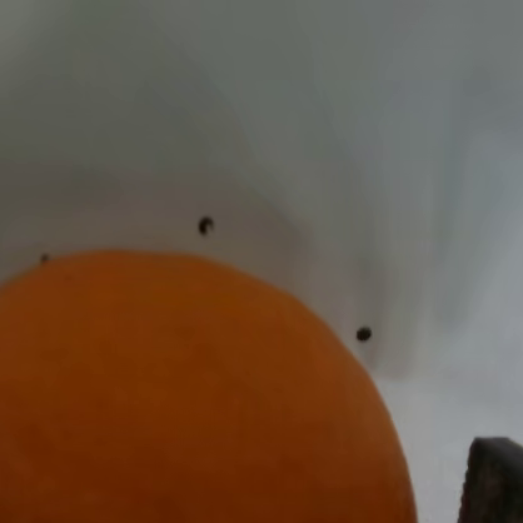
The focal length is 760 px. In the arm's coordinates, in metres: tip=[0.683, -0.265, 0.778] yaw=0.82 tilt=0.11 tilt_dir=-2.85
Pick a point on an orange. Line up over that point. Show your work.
Orange: at (154, 438)
Where the gripper would land: (171, 491)
Gap right in the picture ≈ -0.002 m
Gap up in the picture ≈ 0.017 m
Picture right, in the arm's axes = (cos(yaw), sin(yaw)) = (cos(0.82), sin(0.82)) = (0.682, 0.731)
Picture up, in the arm's axes = (-sin(yaw), cos(yaw)) = (-0.731, 0.682)
Move = gap right × picture right + gap up × picture up = -0.002 × (0.682, 0.731) + 0.017 × (-0.731, 0.682) = (-0.014, 0.010) m
Target = tip + move = (0.683, -0.265) + (-0.014, 0.010) = (0.669, -0.255) m
Distance to move = √((-0.014)² + 0.010²) = 0.017 m
Already lined up (within 0.02 m)? 0.017 < 0.02, so yes
